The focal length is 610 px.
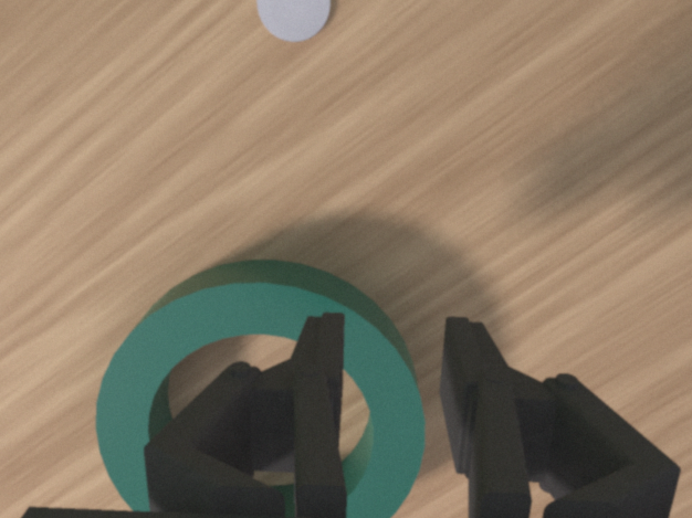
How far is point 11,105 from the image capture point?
0.198m

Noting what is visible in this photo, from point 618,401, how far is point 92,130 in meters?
0.210

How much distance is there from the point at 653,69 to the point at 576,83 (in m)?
0.024

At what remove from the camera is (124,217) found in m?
0.209

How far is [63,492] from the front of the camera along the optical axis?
9.56 inches

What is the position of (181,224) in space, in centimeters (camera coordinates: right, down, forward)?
(-5.6, -1.2, 20.9)

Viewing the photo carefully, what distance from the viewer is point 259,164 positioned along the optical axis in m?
0.203

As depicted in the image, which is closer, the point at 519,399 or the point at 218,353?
the point at 519,399

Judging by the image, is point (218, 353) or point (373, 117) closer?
point (373, 117)

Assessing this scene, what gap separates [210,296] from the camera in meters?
0.192

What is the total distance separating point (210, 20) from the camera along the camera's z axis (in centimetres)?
19.0

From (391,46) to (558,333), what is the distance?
116mm

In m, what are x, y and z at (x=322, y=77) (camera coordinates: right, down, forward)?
(-0.008, -0.058, 0.195)

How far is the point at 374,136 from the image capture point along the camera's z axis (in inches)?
7.88

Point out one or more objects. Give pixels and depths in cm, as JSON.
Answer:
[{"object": "coin", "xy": [293, 13], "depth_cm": 18.7}]

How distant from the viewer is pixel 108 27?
0.624 ft

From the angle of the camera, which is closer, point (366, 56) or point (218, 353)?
point (366, 56)

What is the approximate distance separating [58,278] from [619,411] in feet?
0.692
